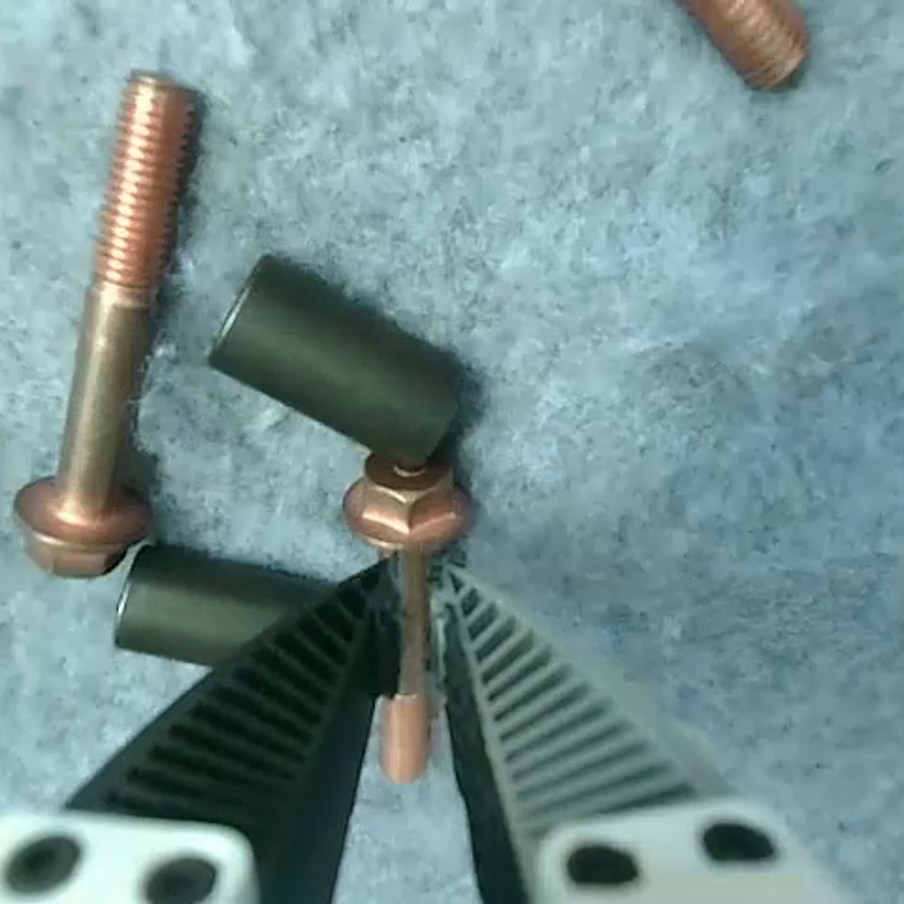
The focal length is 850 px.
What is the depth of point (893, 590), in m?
0.15
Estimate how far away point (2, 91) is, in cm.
11.4
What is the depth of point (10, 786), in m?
0.18
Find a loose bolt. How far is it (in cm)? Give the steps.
Pixel: (104, 358)
Endpoints: (65, 576), (193, 91)
Span in the image = √((193 − 65)² + (576 − 91)²) = 502 px
Physical span ≈ 7.5 cm
Depth = focal length × physical span / span in the image = 850 × 7.5 / 502 = 12.7 cm
